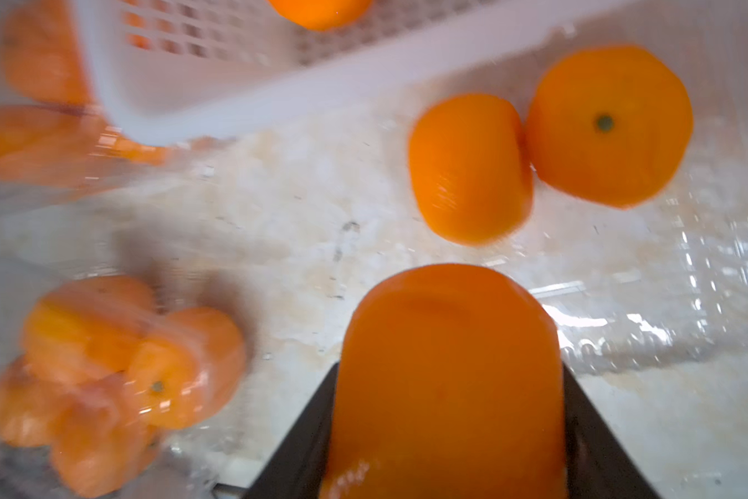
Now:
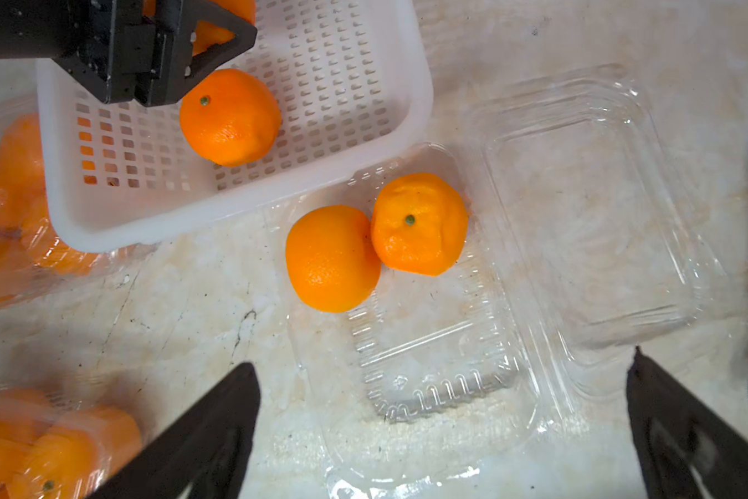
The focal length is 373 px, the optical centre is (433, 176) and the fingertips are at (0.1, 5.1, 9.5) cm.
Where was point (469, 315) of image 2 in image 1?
[651, 262]
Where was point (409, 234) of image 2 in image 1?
[601, 144]
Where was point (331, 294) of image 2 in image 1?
[467, 218]
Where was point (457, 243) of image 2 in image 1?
[672, 162]
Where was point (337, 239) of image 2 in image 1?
[483, 145]
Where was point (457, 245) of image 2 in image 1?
[672, 165]
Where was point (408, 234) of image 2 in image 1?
[598, 145]
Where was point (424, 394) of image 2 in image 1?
[576, 351]
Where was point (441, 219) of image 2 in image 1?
[655, 123]
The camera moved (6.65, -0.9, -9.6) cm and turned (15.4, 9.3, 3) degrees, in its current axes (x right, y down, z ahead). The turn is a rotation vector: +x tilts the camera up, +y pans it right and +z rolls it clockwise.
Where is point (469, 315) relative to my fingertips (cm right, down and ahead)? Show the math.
Match in image 1: (651, 262)
Lens distortion: small
Without the rotation = (651, 262) rotated by (-15.4, -9.3, -3) degrees = (599, 354)
Shift in x = 599 - 469 = 130 px
Pixels from centre = 599 - 433 = 166 px
Depth = (focal length * move right - pixels from centre * move ahead) / shift = (373 * 6.65 - 166 * (-9.6)) / 130 = (2480.45 - (-1593.6)) / 130 = 4074.05 / 130 = 31.3 cm
Right of the camera ~ 3.0 cm
Down from the camera ~ 10.9 cm
From the fingertips = (right, down, depth) - fingertips = (3.0, 10.9, 31.3) - (0.1, 5.1, 9.5) = (2.9, 5.8, 21.8) cm
Between the fingers? no
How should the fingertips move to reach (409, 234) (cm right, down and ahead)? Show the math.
Match in image 1: (601, 144)
Lens distortion: small
Without the rotation = (601, 144) rotated by (-15.4, -9.3, -3) degrees = (534, 237)
Shift in x = 534 - 409 = 125 px
Pixels from centre = 534 - 433 = 101 px
Depth = (focal length * move right - pixels from centre * move ahead) / shift = (373 * 6.65 - 101 * (-9.6)) / 125 = (2480.45 - (-969.6)) / 125 = 3450.05 / 125 = 27.6 cm
Right of the camera ~ -1.8 cm
Down from the camera ~ 4.0 cm
From the fingertips = (right, down, depth) - fingertips = (-1.8, 4.0, 27.6) - (0.1, 5.1, 9.5) = (-1.9, -1.1, 18.1) cm
Between the fingers? no
